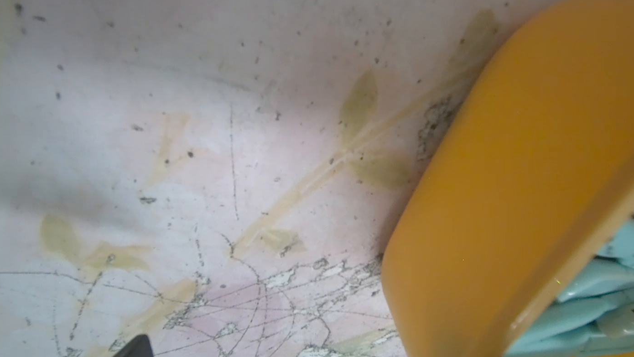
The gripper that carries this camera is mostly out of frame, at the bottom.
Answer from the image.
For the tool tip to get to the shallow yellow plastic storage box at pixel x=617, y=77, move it 2.5 in to the right, 3.0 in up and 0.1 in forward.
